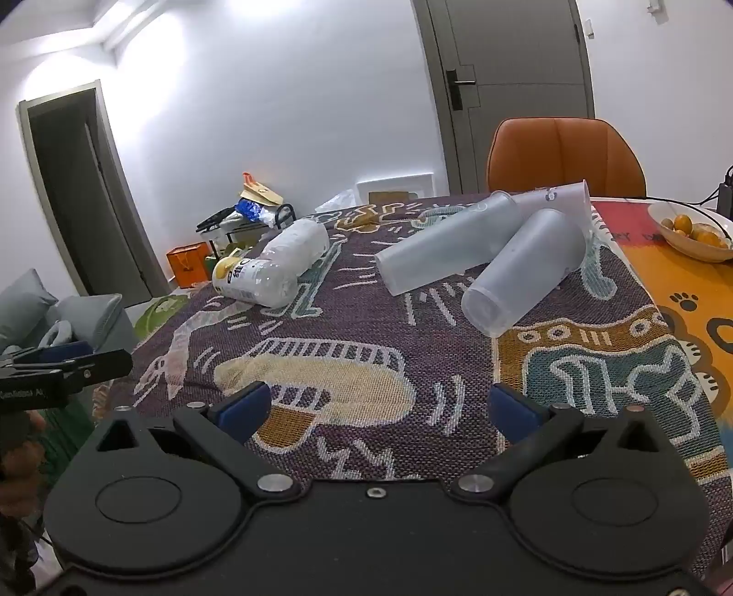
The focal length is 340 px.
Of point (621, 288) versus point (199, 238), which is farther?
point (199, 238)

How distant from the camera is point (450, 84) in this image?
1474 millimetres

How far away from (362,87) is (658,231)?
166.0 centimetres

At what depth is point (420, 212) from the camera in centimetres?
62.0

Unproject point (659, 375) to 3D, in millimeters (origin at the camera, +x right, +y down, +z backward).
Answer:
(227, 58, -201)

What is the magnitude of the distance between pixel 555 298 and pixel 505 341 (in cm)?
8.6

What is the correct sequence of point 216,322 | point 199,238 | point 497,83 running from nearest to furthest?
point 216,322, point 497,83, point 199,238

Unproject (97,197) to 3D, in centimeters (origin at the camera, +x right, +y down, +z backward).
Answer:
(-232.2, -88.1, -203.3)

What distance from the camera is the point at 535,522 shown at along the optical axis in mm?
43

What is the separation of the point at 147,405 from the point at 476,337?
363 mm

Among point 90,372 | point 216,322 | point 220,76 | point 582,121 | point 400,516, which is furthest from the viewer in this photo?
point 220,76

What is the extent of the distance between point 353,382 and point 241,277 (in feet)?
0.75

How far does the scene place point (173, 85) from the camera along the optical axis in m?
1.72

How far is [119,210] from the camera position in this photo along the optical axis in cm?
213.1

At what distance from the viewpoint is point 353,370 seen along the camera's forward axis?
1.019 feet

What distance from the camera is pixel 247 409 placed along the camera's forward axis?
11.0 centimetres

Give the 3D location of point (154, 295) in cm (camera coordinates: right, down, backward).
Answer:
(-197.1, -7.9, -258.1)

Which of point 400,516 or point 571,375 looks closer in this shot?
point 400,516

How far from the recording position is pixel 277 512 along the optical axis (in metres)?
0.05

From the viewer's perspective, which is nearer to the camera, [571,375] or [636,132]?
[571,375]

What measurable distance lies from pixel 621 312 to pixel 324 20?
78.36 inches

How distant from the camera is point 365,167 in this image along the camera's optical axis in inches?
72.81

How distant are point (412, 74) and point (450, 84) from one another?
20.7 cm
